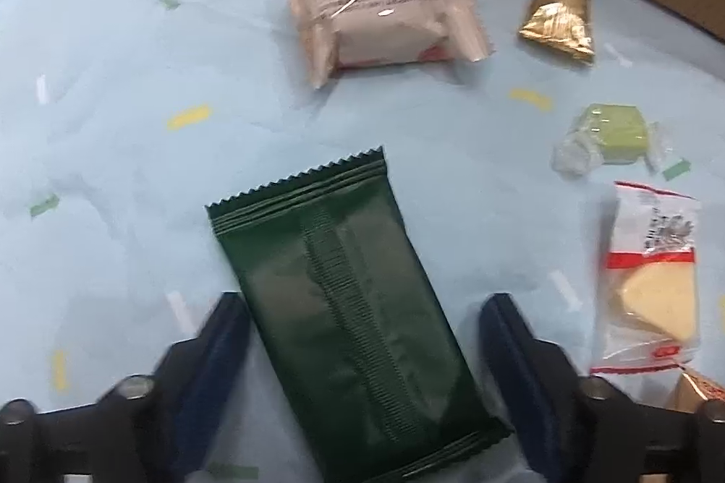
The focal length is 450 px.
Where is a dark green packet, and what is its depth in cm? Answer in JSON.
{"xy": [363, 351], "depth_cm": 11.1}
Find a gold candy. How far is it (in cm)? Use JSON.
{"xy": [560, 8], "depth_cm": 14.9}
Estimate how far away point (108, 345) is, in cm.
11.7
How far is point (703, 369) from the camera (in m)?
0.11
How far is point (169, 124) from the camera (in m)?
0.14
